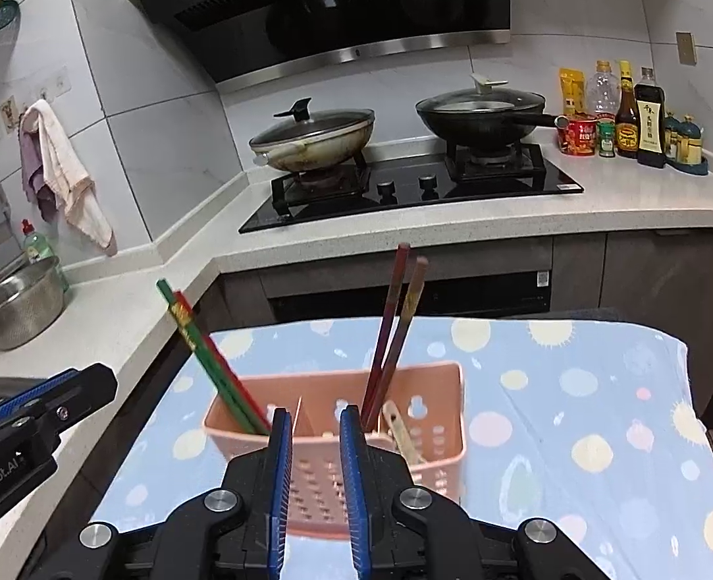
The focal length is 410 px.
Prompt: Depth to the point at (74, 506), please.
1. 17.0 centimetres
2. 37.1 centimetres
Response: 2

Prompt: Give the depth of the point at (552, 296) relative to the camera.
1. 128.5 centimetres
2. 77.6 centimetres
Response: 2

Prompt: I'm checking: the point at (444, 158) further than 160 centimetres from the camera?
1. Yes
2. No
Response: 2

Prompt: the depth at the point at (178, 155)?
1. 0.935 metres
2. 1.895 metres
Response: 1

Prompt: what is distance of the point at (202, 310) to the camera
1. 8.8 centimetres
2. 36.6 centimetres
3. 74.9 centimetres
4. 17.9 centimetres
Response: 3

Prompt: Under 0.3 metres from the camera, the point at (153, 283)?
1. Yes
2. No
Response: 2

